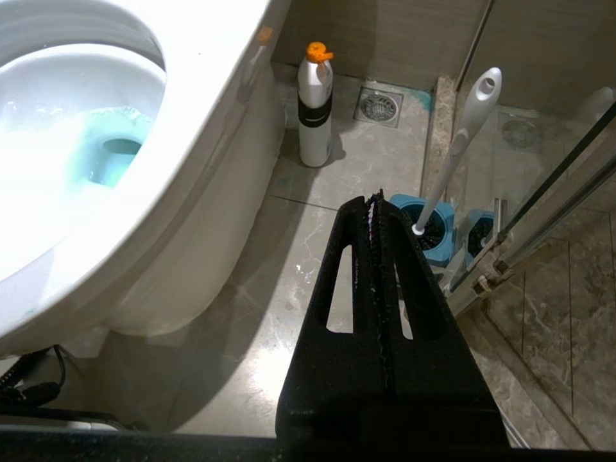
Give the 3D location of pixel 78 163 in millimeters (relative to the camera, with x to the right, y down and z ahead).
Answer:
(-311, -91, 577)

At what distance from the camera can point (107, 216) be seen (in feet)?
1.139

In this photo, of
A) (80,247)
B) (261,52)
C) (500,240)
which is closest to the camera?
(80,247)

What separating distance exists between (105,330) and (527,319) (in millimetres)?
716

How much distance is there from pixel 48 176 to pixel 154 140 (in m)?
0.261

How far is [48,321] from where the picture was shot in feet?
1.076

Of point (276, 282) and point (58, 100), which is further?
point (276, 282)

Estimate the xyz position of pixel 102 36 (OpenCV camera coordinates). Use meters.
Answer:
(-0.246, -0.234, 0.509)

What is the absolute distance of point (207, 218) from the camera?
1.973 ft

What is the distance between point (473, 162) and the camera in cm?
80.7

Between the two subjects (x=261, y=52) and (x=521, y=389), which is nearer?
(x=261, y=52)

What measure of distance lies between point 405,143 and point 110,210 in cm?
66.6

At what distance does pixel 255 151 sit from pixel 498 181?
0.484m

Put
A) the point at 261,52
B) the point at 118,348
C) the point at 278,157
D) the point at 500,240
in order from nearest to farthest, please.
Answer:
the point at 500,240
the point at 261,52
the point at 118,348
the point at 278,157

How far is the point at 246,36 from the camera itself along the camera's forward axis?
0.441 metres

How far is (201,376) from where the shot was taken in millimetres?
669

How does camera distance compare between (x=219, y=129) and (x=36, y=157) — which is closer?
(x=219, y=129)

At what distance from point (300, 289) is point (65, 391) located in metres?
0.404

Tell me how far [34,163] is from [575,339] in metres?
0.852

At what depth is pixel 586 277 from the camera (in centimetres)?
72.3

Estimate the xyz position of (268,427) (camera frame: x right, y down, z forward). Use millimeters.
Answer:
(-59, 298, 627)

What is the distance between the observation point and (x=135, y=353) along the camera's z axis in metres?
0.692

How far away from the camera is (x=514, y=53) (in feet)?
2.502
